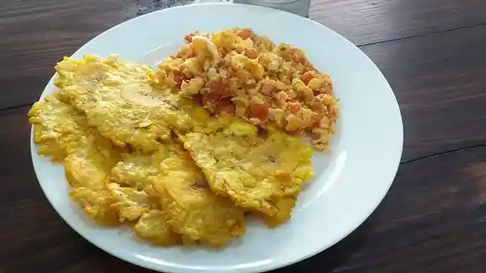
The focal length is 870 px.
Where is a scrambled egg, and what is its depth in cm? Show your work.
Pixel: (254, 82)
Edge pixels: (170, 56), (337, 112)
Span in pixels = √((337 - 170)² + (112 - 56)²) = 176 px
Real span ≈ 12.9 cm
Distance from the camera = focal length · real span / span in pixels = 870 · 12.9 / 176 = 63.8 cm
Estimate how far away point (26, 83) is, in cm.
69.7
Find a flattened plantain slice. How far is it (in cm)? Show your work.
Pixel: (253, 166)
Edge pixels: (180, 138), (300, 184)
Span in pixels = √((300 - 180)² + (184 - 138)²) = 129 px
Real span ≈ 8.7 cm
Distance from the camera = focal length · real span / span in pixels = 870 · 8.7 / 129 = 58.7 cm
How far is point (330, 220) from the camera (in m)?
0.583
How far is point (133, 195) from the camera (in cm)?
56.6
